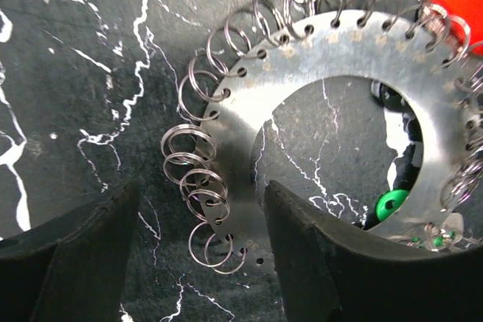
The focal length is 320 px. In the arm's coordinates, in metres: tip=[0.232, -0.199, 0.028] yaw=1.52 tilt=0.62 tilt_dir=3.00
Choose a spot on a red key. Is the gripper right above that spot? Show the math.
Red key: at (466, 1)
Spot straight below the gripper: (199, 179)
Error right in the picture ≈ 0.119 m
Error up in the picture ≈ 0.083 m
Picture right, in the arm's axes = (cos(yaw), sin(yaw)) = (cos(1.52), sin(1.52)) = (0.051, 0.999)
Picture up, in the arm's axes = (-sin(yaw), cos(yaw)) = (-0.999, 0.051)
Move = error right × picture right + error up × picture up = 0.119 × (0.051, 0.999) + 0.083 × (-0.999, 0.051) = (-0.077, 0.123) m
New position = tip + move = (0.232, -0.199) + (-0.077, 0.123) = (0.155, -0.076) m
Distance to move = √((-0.077)² + 0.123²) = 0.145 m
Lined up (within 0.02 m)? 0.145 ≥ 0.02, so no
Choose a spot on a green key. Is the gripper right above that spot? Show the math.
Green key: at (390, 203)
Spot straight below the gripper: (199, 179)
Error right in the picture ≈ 0.103 m
Error up in the picture ≈ -0.017 m
Picture right, in the arm's axes = (cos(yaw), sin(yaw)) = (cos(1.52), sin(1.52)) = (0.051, 0.999)
Picture up, in the arm's axes = (-sin(yaw), cos(yaw)) = (-0.999, 0.051)
Move = error right × picture right + error up × picture up = 0.103 × (0.051, 0.999) + (-0.017) × (-0.999, 0.051) = (0.022, 0.102) m
New position = tip + move = (0.232, -0.199) + (0.022, 0.102) = (0.254, -0.097) m
Distance to move = √(0.022² + 0.102²) = 0.104 m
Lined up (within 0.02 m)? 0.104 ≥ 0.02, so no
